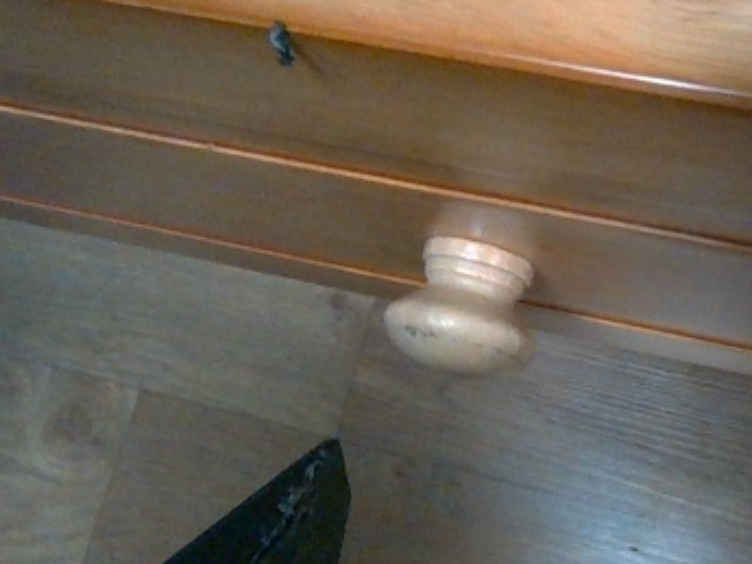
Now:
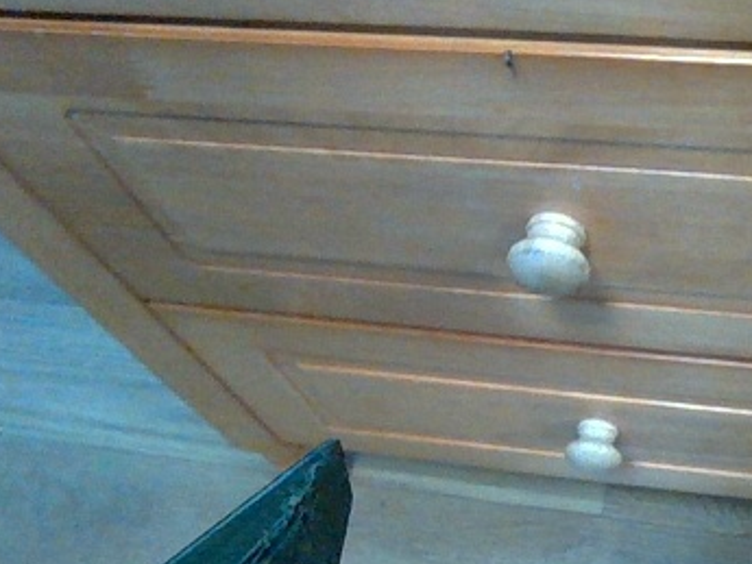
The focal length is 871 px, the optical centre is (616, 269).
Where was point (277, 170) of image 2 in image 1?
out of view
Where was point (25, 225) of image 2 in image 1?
out of view
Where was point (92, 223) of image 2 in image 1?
out of view
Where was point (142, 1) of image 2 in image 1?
out of view
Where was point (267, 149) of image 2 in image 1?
out of view
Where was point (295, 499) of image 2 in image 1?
on the gripper
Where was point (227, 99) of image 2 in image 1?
out of view
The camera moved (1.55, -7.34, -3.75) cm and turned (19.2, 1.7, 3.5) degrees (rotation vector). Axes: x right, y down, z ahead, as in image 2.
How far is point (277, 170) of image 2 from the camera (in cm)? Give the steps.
In image 1: out of view, so can't triangulate
Depth by eye ≈ 26.5 cm
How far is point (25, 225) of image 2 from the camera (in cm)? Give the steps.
In image 1: out of view, so can't triangulate
Depth by eye ≈ 31.8 cm
